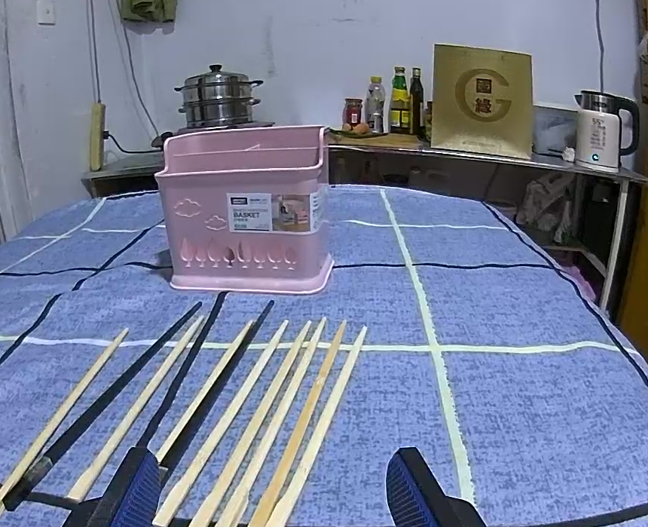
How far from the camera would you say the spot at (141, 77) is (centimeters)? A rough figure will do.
Roughly 171 cm from the viewpoint.
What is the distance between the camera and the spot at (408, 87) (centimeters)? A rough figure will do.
Roughly 162 cm from the viewpoint.
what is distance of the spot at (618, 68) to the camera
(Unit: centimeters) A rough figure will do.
145 cm.
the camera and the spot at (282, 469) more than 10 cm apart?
Yes.
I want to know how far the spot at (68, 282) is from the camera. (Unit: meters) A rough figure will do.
It's roughly 0.44 m from the lens.
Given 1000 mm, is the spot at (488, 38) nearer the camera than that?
No.
